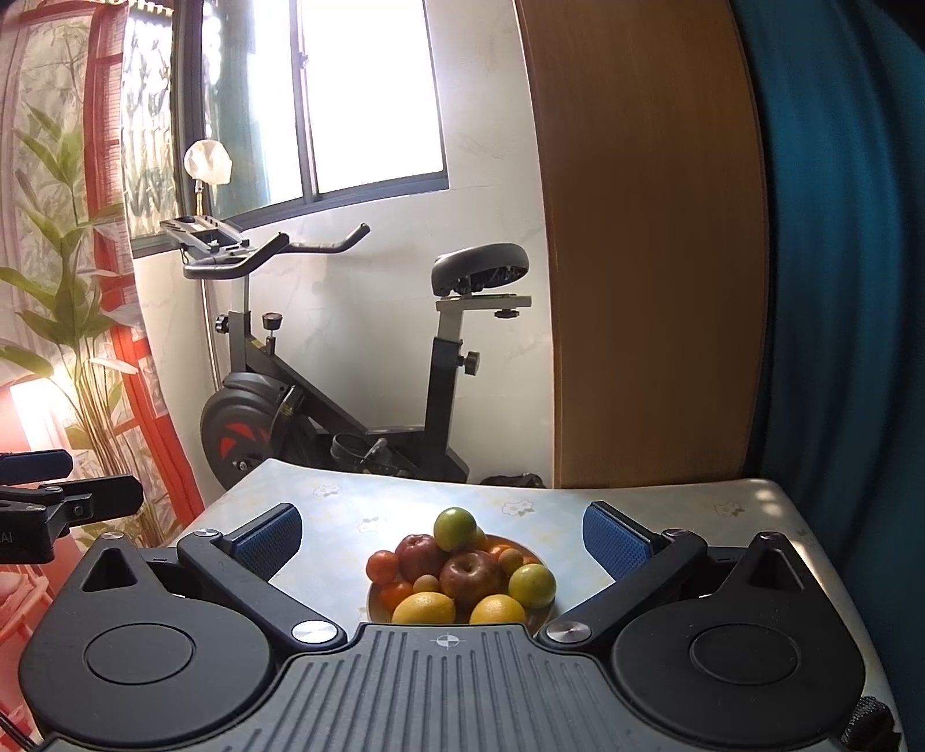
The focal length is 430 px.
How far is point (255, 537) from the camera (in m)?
0.10
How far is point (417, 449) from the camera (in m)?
1.06
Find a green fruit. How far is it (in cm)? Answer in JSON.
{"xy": [454, 527], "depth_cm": 43.0}
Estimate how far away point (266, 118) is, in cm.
119.3
